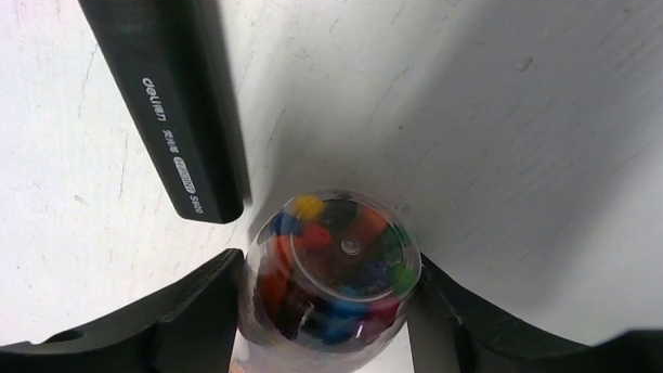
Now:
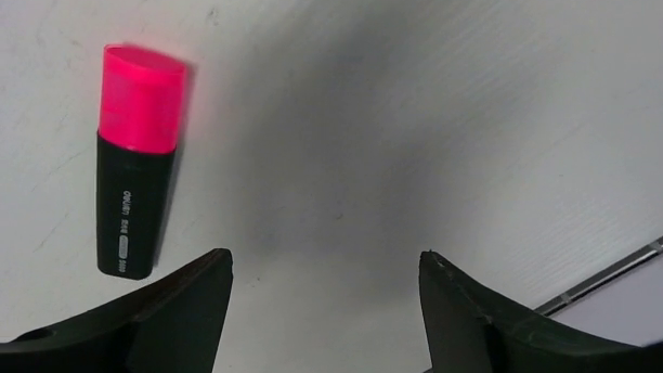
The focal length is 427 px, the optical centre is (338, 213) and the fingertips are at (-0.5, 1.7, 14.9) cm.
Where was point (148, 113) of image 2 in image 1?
out of view
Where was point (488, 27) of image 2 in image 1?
out of view
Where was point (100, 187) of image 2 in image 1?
[118, 82]
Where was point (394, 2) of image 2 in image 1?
out of view
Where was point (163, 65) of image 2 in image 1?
out of view
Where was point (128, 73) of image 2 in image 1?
out of view
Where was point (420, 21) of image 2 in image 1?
out of view
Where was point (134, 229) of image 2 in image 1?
[185, 143]
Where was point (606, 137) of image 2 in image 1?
out of view
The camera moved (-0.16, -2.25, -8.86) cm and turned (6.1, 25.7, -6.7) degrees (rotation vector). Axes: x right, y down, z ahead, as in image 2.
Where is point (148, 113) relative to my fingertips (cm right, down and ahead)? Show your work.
In image 1: out of view, so can't triangulate
Depth by eye ≈ 14.7 cm
Right of the camera = (x - centre x) × depth / focal length = (148 - 338) × 14.7 / 427 = -6.5 cm
Down from the camera = (y - centre y) × depth / focal length = (113 - 213) × 14.7 / 427 = -3.4 cm
From the fingertips = (right, down, depth) - fingertips = (-6.5, -3.4, 14.7) - (-0.5, 1.7, 14.9) = (-6.0, -5.1, -0.2) cm
Between the fingers? no
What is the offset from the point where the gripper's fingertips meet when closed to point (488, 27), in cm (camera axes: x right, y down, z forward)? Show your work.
In image 1: out of view, so can't triangulate
Depth by eye ≈ 15.2 cm
Right of the camera = (x - centre x) × depth / focal length = (488 - 338) × 15.2 / 427 = 5.3 cm
Down from the camera = (y - centre y) × depth / focal length = (27 - 213) × 15.2 / 427 = -6.6 cm
From the fingertips = (right, down, depth) - fingertips = (5.3, -6.6, 15.2) - (-0.5, 1.7, 14.9) = (5.8, -8.3, 0.3) cm
Between the fingers? no
